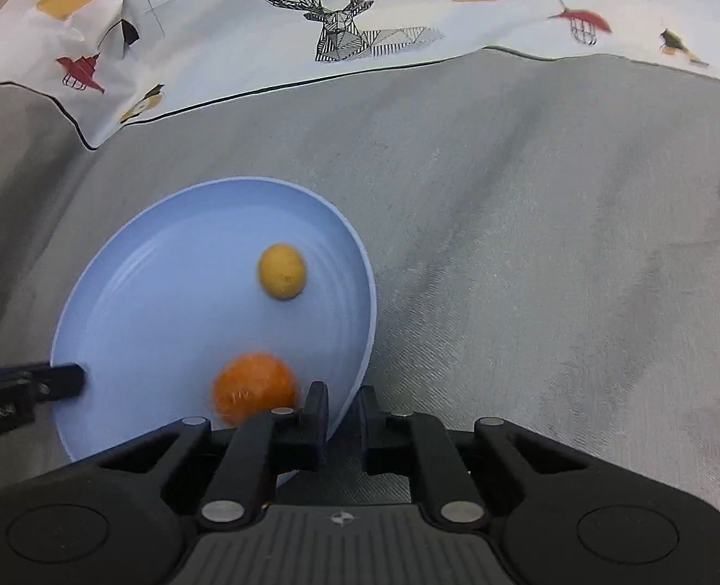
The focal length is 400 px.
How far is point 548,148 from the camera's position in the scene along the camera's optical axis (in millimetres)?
235

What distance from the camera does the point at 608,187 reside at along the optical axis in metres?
0.216

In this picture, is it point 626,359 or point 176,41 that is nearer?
point 626,359

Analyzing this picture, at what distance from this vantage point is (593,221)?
0.205 meters

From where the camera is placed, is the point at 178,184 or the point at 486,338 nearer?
the point at 486,338

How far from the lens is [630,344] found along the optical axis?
0.555ft

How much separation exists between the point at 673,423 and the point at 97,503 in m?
0.218

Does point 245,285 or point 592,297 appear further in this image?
point 245,285

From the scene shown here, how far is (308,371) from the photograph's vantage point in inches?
7.38

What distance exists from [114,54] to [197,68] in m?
0.130

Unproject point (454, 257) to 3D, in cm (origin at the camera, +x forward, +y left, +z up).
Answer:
(20.7, -4.9, 1.8)

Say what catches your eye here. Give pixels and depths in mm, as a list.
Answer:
- light blue plate (153, 283): 233 mm
- orange (253, 389): 155 mm
- small yellow fruit (283, 271): 204 mm

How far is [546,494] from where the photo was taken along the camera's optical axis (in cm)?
5.9

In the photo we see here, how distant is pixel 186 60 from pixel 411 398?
18.81 inches

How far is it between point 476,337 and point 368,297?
54 mm

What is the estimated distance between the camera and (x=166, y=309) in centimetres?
22.4

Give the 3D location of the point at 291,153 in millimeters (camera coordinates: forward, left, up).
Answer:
(279, 49, 100)

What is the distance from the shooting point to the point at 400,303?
0.199m
